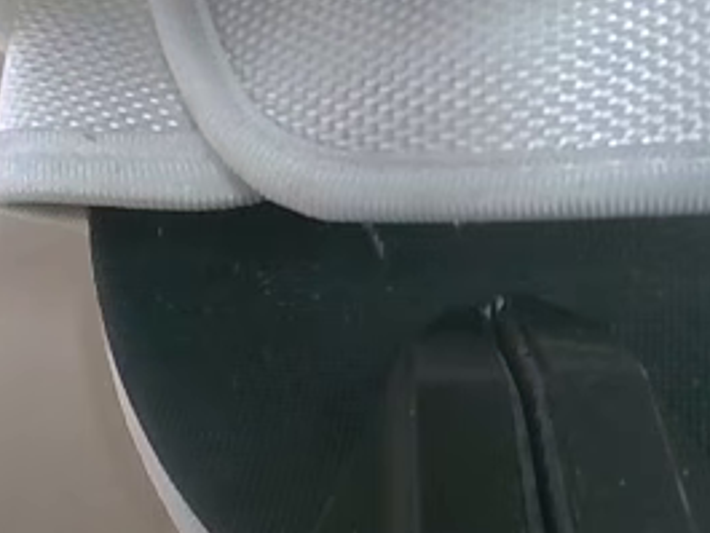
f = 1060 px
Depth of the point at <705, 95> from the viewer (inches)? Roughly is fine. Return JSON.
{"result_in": 4}
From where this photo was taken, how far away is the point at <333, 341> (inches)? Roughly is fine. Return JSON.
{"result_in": 4}
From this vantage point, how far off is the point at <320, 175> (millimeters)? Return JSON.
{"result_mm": 102}
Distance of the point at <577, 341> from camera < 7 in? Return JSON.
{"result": true}
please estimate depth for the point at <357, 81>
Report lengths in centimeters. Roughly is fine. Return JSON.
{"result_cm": 10}
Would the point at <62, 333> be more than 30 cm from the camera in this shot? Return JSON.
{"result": false}
